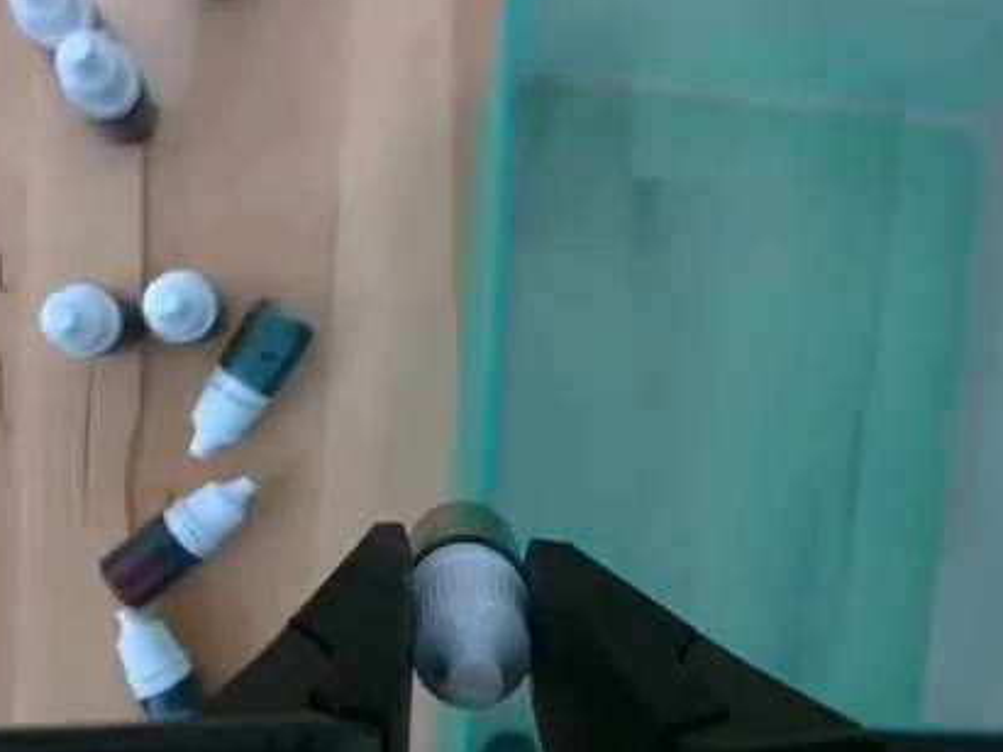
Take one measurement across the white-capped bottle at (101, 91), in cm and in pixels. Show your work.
Actual span ≈ 1.7 cm
Edge pixels: (82, 111), (132, 61)
Span in pixels = √((132 - 82)² + (111 - 61)²) = 71 px
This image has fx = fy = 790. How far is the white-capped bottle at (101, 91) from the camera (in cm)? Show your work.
Depth = focal length · actual span / span in pixels = 790 · 1.7 / 71 = 18.9 cm
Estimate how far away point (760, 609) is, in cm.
26.0
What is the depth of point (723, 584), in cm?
25.7
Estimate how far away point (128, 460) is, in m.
0.232
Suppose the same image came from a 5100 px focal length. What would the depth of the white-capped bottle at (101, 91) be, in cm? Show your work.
Depth = focal length · actual span / span in pixels = 5100 · 1.7 / 71 = 122.1 cm
